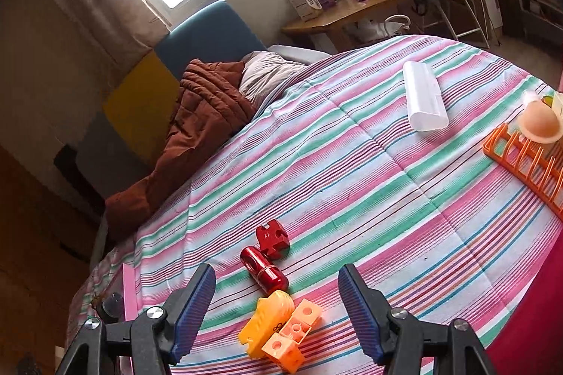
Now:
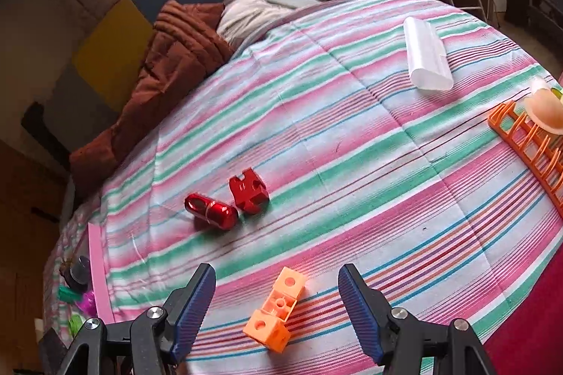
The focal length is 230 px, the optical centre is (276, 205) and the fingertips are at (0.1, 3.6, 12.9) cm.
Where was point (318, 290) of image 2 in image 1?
[333, 319]
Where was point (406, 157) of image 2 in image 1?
[408, 197]
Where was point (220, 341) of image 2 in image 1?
[242, 368]
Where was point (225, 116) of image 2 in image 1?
[251, 172]
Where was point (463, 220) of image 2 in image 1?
[462, 246]
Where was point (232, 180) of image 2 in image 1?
[259, 229]
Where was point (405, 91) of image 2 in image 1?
[406, 136]
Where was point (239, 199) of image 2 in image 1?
[263, 246]
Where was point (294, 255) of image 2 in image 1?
[312, 291]
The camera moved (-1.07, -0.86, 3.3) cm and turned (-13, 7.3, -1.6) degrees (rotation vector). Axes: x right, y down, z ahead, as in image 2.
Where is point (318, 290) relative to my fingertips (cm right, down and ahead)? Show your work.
In image 1: (333, 319)
Lens distortion: too large to triangulate
Estimated depth ≈ 17.2 cm
Right of the camera ≈ 3.3 cm
Down from the camera ≈ 6.8 cm
Offset = (right, down, depth) − fingertips = (3.3, 6.8, 17.2) − (0.1, 3.6, 12.9) = (3.2, 3.2, 4.3) cm
Between the fingers? no
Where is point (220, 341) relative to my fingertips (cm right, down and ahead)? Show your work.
In image 1: (242, 368)
Lens distortion: too large to triangulate
Estimated depth ≈ 18.7 cm
Right of the camera ≈ -5.4 cm
Down from the camera ≈ 13.0 cm
Offset = (right, down, depth) − fingertips = (-5.4, 13.0, 18.7) − (0.1, 3.6, 12.9) = (-5.5, 9.4, 5.8) cm
Between the fingers? no
